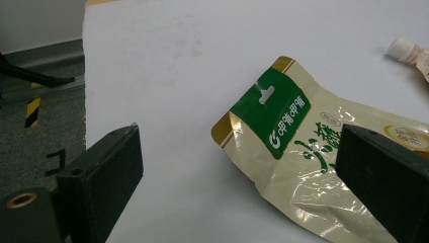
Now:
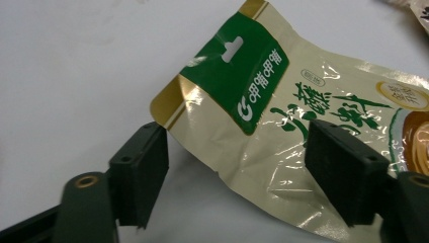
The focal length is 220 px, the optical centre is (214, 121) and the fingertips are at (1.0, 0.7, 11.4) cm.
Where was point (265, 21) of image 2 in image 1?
[292, 74]
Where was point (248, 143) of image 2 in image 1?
[276, 165]
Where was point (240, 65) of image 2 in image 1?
[272, 106]
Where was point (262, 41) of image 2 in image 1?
[289, 89]
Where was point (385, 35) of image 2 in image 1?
[395, 88]
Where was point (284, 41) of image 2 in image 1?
[307, 89]
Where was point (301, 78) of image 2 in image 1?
[320, 119]
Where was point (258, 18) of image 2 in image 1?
[286, 72]
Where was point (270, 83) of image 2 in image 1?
[295, 121]
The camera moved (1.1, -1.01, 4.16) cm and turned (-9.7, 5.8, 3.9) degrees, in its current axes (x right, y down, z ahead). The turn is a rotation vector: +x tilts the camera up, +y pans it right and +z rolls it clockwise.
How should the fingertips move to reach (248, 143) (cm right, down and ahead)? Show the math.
Match in image 1: (276, 165)
Lens distortion: small
Without the rotation = (276, 165) rotated by (9.7, -5.8, -3.9) degrees = (253, 123)
Disparity in y = 123 - 143 = -20 px
Pixels from centre = 123 - 121 = 2 px
Depth = (focal length × move down - pixels from centre × move ahead) / disparity = (220 × (-1.01) - 2 × 4.16) / (-20) = (-222.2 - 8.32) / (-20) = -230.52 / (-20) = 11.5 cm
Right of the camera = (x - centre x) × depth / focal length = (248 - 214) × 11.5 / 220 = 1.8 cm
Down from the camera = (y - centre y) × depth / focal length = (143 - 121) × 11.5 / 220 = 1.1 cm
From the fingertips = (right, down, depth) - fingertips = (1.8, 1.1, 11.5) - (1.0, 0.7, 11.4) = (0.8, 0.4, 0.1) cm
Between the fingers? yes
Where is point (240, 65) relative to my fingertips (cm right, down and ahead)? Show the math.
Match in image 1: (272, 106)
Lens distortion: small
Without the rotation = (272, 106) rotated by (9.7, -5.8, -3.9) degrees = (248, 65)
Disparity in x = 248 - 240 = 8 px, too small to triangulate
Estimated depth ≈ 12.0 cm
Right of the camera = (x - centre x) × depth / focal length = (240 - 214) × 12.0 / 220 = 1.4 cm
Down from the camera = (y - centre y) × depth / focal length = (65 - 121) × 12.0 / 220 = -3.1 cm
From the fingertips = (right, down, depth) - fingertips = (1.4, -3.1, 12.0) - (1.0, 0.7, 11.4) = (0.4, -3.8, 0.6) cm
Between the fingers? no
